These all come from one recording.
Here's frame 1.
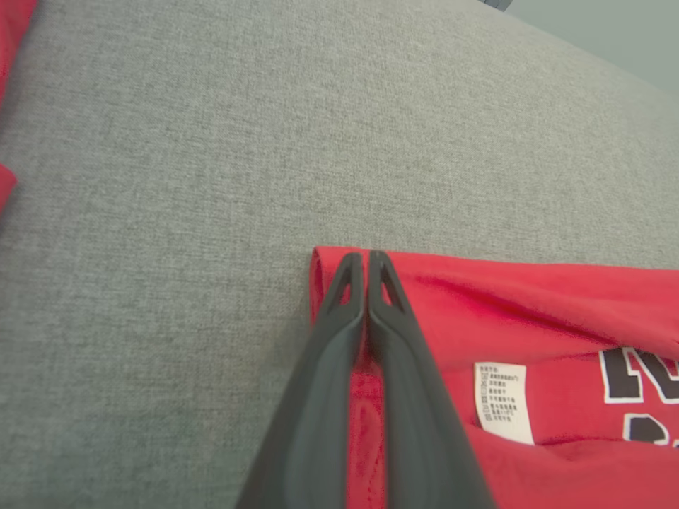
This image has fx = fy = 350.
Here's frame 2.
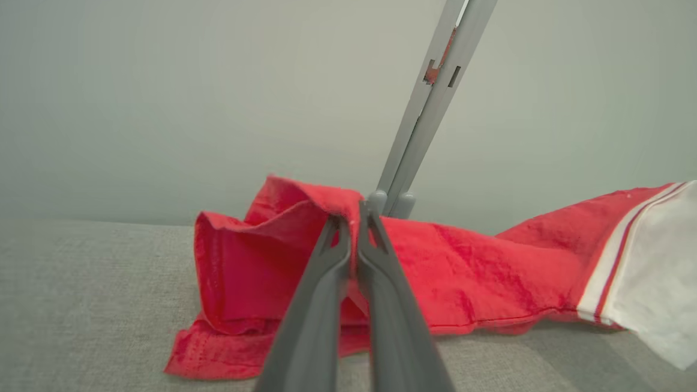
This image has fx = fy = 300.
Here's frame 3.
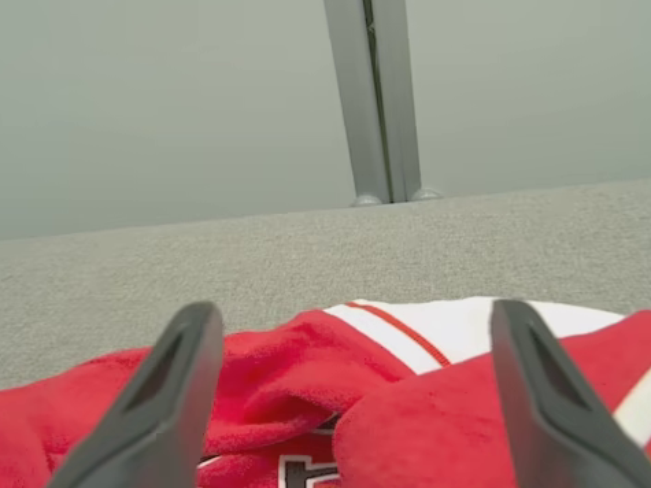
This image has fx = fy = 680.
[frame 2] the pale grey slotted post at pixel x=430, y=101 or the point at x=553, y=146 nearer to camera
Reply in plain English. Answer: The pale grey slotted post at pixel x=430, y=101, I think.
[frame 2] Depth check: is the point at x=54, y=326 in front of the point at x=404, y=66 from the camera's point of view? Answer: Yes
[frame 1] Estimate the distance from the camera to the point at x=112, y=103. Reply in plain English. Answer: That's 13.1 cm.
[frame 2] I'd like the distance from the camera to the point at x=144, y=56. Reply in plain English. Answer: 37.0 cm or so.
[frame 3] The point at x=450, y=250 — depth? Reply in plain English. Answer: 35.7 cm from the camera.
